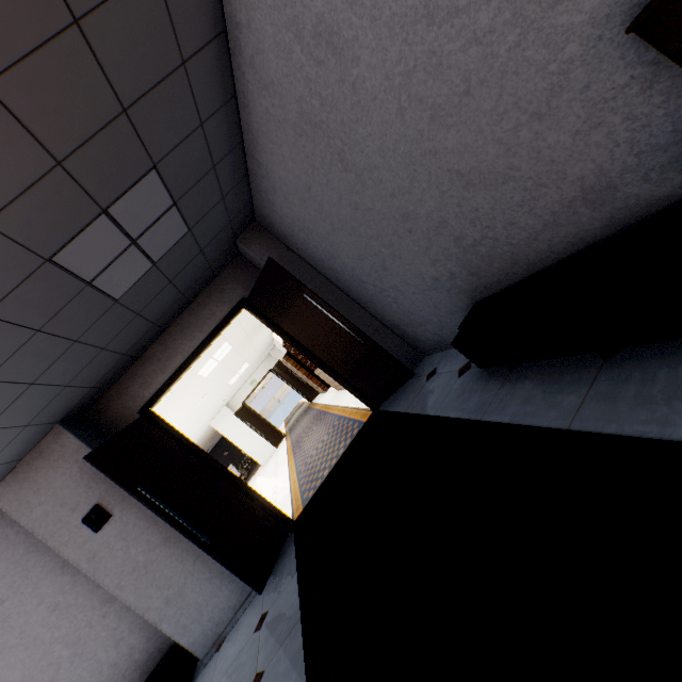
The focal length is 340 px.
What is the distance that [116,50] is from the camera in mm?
1804

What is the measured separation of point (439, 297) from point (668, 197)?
1895 mm

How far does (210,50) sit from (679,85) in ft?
8.39

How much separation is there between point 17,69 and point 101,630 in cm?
538

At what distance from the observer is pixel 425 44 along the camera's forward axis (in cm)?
159

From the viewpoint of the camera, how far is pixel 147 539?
12.7 ft

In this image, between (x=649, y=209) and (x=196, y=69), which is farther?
(x=196, y=69)

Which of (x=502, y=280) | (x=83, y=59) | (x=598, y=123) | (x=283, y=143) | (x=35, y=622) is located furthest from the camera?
(x=35, y=622)

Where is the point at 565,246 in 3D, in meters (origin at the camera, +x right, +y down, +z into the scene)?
(1.30, -0.55, 1.98)

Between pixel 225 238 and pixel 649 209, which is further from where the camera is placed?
pixel 225 238

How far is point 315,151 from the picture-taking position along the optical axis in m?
2.71

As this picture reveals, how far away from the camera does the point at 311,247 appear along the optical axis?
4.26 metres

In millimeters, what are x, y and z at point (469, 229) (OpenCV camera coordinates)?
(882, -765, 2342)

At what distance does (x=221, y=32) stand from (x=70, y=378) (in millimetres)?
3386

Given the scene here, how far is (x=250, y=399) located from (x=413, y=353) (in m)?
22.0

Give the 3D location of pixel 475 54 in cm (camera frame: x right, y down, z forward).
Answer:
(59, -125, 150)

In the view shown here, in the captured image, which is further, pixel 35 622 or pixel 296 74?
pixel 35 622

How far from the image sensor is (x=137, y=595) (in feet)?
12.3

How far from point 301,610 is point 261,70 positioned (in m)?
4.04

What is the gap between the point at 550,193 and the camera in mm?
1780

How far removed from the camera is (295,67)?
7.13ft

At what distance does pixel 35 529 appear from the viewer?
12.2ft

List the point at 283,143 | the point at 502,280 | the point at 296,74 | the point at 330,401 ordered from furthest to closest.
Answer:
1. the point at 330,401
2. the point at 283,143
3. the point at 502,280
4. the point at 296,74
